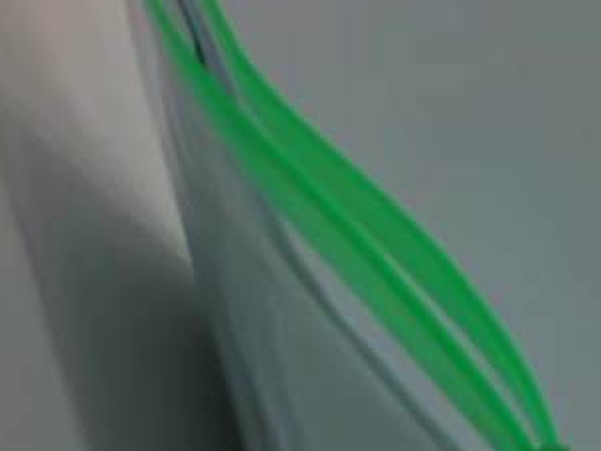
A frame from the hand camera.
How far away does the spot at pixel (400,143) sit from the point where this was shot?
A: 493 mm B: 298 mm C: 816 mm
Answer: A: 493 mm
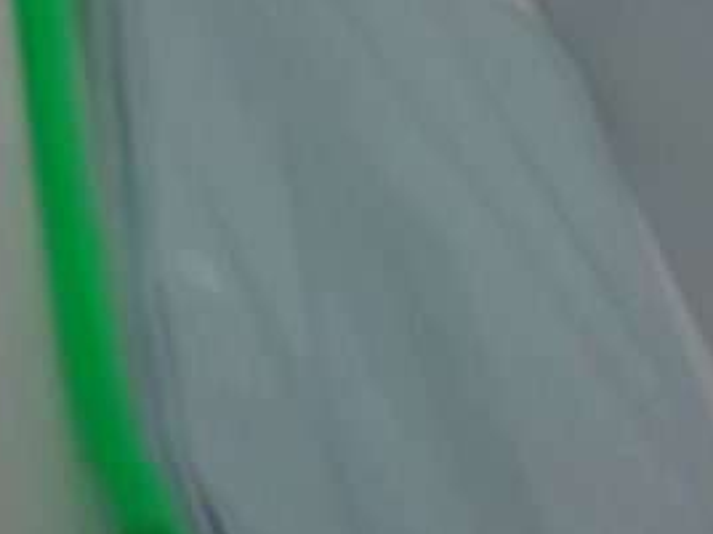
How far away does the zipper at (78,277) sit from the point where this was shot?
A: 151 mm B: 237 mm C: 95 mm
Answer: B: 237 mm
